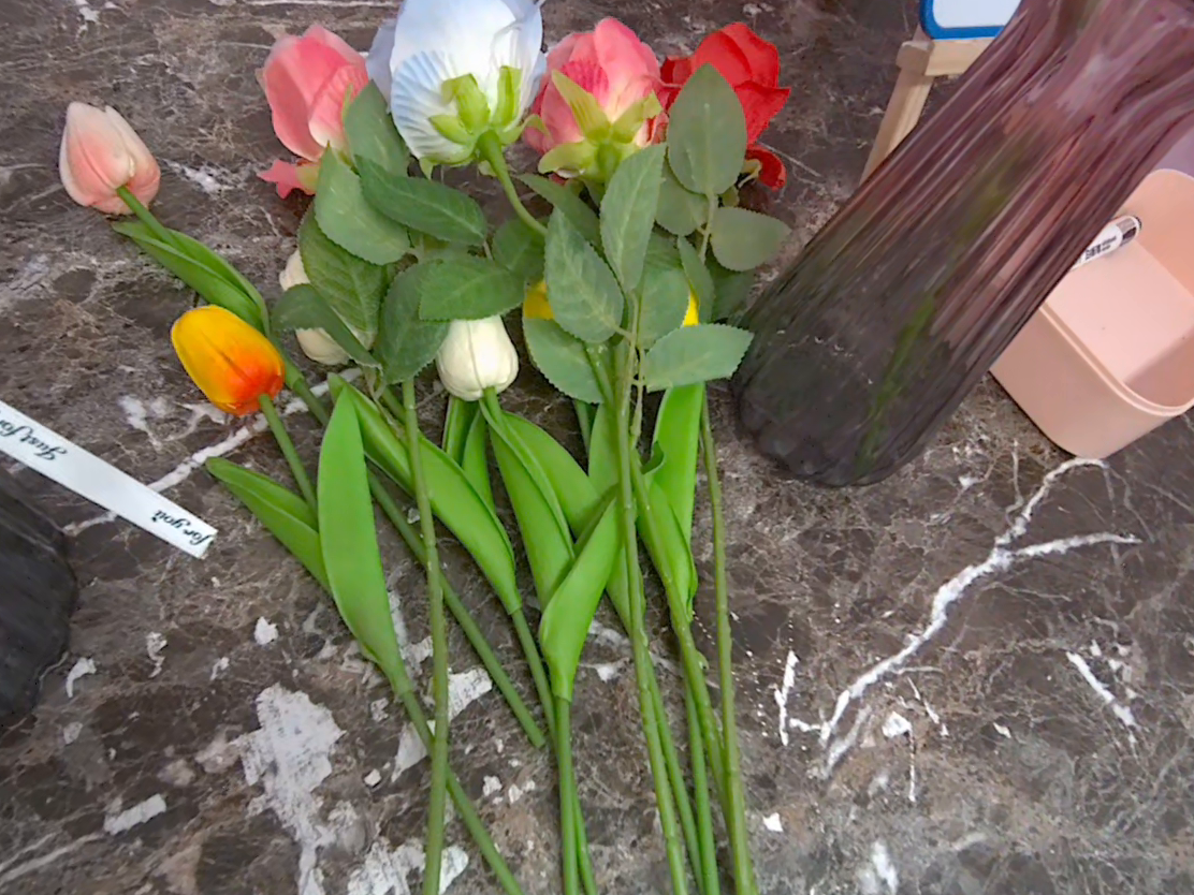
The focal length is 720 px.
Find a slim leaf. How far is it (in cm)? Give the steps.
Pixel: (701, 352)
Opposite edges: (644, 365), (749, 342)
Size in pixels = sqrt((749 - 644)^2 + (365 - 342)^2) = 107 px
Actual size: about 4.8 cm
Depth = focal length * actual size / size in pixels = 720 * 4.8 / 107 = 32.3 cm
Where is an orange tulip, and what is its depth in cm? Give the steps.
Pixel: (229, 356)
Opposite edges: (189, 311), (261, 396)
Size in pixels = sqrt((261 - 189)^2 + (396 - 311)^2) = 111 px
Actual size: about 4.2 cm
Depth = focal length * actual size / size in pixels = 720 * 4.2 / 111 = 27.2 cm
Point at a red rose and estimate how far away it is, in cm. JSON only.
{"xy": [737, 53], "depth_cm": 37.4}
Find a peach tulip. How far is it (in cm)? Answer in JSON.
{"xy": [106, 160], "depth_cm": 30.8}
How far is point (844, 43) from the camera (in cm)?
51.5
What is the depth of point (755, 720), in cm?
29.9
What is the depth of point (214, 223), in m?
0.343
